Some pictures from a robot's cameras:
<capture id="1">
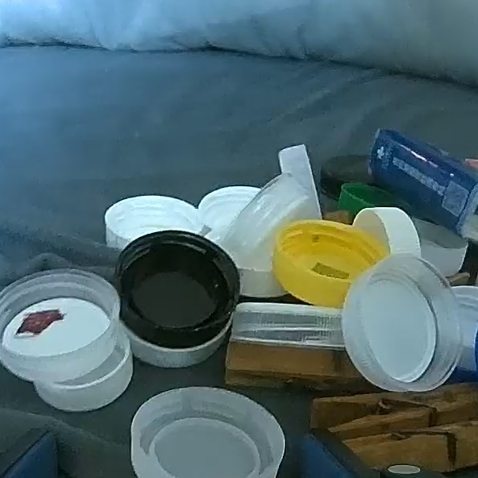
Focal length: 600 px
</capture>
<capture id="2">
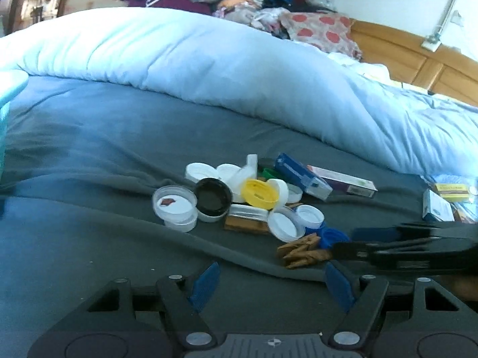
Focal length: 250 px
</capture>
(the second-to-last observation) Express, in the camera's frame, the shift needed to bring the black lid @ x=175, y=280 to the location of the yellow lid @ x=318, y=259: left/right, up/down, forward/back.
4.7 centimetres right, 0.7 centimetres up, 0.6 centimetres back

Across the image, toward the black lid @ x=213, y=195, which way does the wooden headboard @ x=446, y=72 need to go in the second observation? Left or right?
left

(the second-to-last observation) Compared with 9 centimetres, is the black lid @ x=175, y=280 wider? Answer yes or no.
no

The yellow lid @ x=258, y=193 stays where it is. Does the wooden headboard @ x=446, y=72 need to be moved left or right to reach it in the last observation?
left

